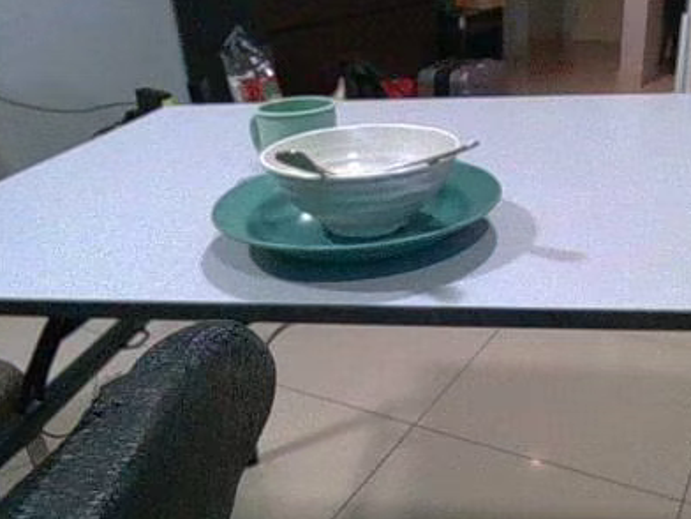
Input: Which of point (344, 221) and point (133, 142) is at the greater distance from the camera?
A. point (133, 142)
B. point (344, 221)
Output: A.
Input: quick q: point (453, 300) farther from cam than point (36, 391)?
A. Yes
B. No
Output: B.
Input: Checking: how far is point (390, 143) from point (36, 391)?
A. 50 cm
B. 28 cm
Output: A.
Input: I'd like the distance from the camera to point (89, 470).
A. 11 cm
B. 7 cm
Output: B.
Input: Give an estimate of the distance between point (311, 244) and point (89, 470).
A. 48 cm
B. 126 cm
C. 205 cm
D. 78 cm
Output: A.
